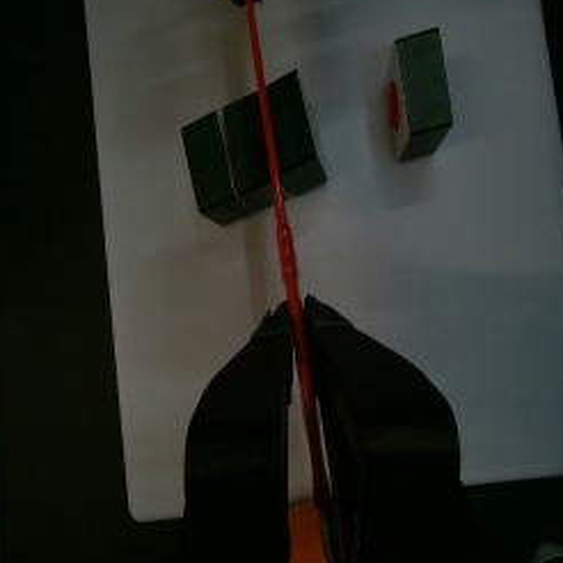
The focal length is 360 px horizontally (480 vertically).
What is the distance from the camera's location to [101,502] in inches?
8.81

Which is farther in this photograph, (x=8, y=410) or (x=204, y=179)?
(x=8, y=410)

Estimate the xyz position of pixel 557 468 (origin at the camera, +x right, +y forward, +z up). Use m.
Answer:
(0.144, 0.183, -0.073)

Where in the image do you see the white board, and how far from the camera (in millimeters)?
(188, 353), 217 millimeters

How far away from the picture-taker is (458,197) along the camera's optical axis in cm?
19.4

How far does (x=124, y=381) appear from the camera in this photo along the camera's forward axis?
22.3 cm

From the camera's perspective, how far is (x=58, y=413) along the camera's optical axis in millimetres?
230

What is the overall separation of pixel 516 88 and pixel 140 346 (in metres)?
0.243

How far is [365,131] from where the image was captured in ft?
0.665

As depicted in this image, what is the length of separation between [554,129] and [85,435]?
304 mm

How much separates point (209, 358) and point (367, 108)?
0.142m

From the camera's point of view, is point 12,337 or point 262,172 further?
point 12,337

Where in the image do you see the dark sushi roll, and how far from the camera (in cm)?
[220, 161], 18.3 cm

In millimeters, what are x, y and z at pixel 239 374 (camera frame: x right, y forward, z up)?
(-10, 88, -17)

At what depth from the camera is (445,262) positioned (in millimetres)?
194

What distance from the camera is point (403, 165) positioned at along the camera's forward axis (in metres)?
0.199

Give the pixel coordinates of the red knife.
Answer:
(275, 193)

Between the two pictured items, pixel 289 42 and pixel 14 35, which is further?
pixel 14 35

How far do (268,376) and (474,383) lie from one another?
151mm

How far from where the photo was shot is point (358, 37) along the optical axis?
0.204m
